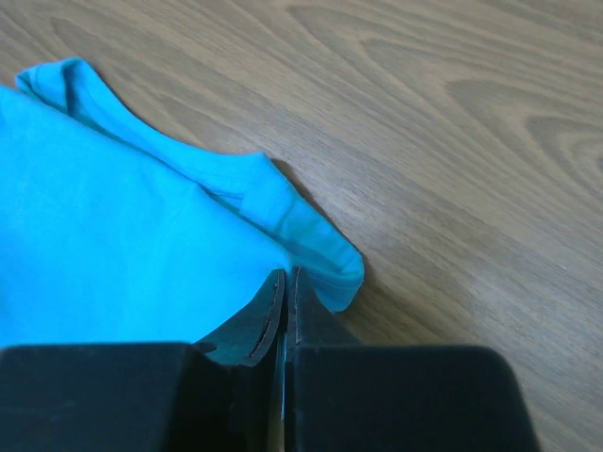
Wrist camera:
1. Could you estimate how far the spot at pixel x=117, y=312 is from the camera? Measure in inches.
It's 7.8 inches away.
2. What's the depth of the spot at pixel x=129, y=217 in this frame? Measure in inches.
It's 7.9 inches away.
3. What's the spatial distance between the spot at pixel x=129, y=217 and the spot at pixel x=195, y=125? Measure in inches.
roughly 2.4 inches
4. Check the photo: how much farther is the spot at pixel x=99, y=256 than the spot at pixel x=451, y=119? Measure in inches.
The spot at pixel x=99, y=256 is 1.7 inches farther back.
